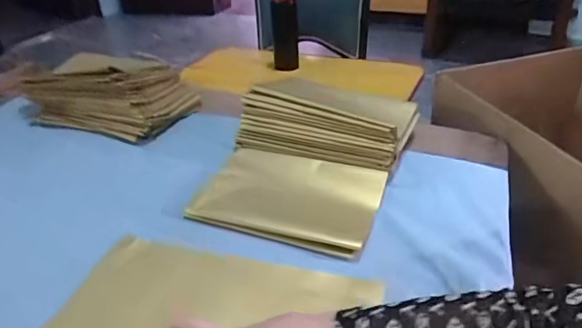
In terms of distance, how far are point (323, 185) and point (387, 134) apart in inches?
4.74

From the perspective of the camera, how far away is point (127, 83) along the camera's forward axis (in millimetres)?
855

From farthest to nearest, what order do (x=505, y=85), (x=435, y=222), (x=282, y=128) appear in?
(x=505, y=85) → (x=282, y=128) → (x=435, y=222)

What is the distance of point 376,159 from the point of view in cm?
70.8

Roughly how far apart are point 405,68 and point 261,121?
21.77 inches

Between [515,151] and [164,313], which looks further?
[515,151]

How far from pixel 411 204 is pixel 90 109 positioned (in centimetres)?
59.9

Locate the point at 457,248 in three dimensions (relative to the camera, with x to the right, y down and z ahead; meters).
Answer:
(0.213, 0.108, 0.604)

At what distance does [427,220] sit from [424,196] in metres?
0.053

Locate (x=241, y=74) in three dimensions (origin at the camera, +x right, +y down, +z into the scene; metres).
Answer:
(-0.125, -0.223, 1.176)

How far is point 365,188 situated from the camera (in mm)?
695

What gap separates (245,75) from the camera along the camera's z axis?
1.182 metres

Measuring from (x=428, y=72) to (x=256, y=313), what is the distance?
6.117 feet

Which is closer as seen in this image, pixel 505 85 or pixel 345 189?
pixel 345 189

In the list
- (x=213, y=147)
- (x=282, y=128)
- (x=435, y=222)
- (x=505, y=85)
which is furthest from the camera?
(x=505, y=85)

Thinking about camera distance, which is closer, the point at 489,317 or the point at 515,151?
the point at 489,317

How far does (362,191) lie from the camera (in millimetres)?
693

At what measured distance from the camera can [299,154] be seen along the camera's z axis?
2.471 ft

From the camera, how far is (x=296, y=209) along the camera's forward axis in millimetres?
661

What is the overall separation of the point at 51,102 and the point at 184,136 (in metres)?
0.276

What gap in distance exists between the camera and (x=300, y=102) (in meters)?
0.745

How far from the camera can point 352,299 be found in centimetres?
53.2

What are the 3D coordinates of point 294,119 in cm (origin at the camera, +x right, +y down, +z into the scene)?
(0.5, -7.1, 74.8)
